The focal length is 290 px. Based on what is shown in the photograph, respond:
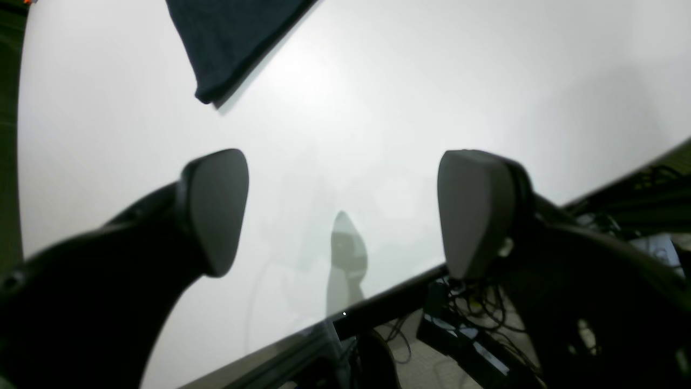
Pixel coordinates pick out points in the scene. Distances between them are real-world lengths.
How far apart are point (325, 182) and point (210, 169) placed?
0.313 ft

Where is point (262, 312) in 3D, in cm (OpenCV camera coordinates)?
(-5.7, 7.3, 18.7)

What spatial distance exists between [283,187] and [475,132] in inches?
4.49

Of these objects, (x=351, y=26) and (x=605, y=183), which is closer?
(x=605, y=183)

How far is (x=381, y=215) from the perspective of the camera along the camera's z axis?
0.492 feet

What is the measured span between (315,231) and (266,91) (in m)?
0.102

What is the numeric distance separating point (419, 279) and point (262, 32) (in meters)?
0.181

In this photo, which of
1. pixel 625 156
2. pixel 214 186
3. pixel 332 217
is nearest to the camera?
pixel 214 186

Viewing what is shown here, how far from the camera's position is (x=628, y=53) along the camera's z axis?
108 millimetres

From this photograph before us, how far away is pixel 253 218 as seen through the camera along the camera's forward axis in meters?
0.195

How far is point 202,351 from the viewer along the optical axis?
21.2 cm

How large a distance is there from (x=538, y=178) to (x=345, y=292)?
10.7 cm

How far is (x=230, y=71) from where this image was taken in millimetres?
201

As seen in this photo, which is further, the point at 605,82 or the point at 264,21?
the point at 264,21

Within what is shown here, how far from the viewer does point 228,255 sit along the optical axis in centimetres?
8.5

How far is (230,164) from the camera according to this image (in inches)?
3.43

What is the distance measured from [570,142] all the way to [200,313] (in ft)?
0.814

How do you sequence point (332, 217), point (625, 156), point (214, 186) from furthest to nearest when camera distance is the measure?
point (332, 217)
point (625, 156)
point (214, 186)

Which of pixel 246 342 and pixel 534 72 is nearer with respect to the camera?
pixel 534 72

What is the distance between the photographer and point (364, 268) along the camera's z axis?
15.3 cm

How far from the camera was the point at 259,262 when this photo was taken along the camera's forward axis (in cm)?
19.0

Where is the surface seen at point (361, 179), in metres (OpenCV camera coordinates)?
(0.006, -0.010, 0.157)

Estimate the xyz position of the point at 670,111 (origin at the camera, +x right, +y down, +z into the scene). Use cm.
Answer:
(11.3, -3.0, 10.2)
